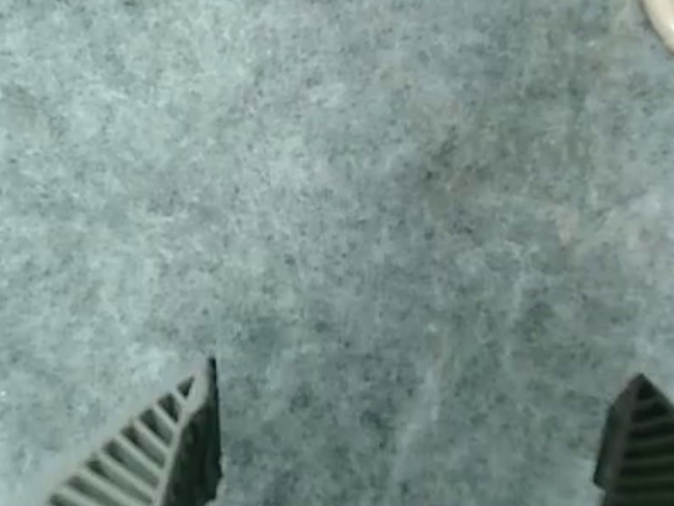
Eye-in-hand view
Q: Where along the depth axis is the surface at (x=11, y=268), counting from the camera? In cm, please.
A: 15.7 cm
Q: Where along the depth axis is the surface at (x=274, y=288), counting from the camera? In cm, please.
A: 16.2 cm
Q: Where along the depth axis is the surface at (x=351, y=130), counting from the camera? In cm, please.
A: 16.7 cm
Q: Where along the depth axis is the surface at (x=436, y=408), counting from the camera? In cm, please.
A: 16.2 cm
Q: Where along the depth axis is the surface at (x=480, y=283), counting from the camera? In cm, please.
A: 16.6 cm
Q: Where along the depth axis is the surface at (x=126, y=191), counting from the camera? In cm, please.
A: 16.1 cm
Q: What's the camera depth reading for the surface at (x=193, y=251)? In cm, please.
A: 16.1 cm
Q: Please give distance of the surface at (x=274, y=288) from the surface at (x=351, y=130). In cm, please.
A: 3.8 cm
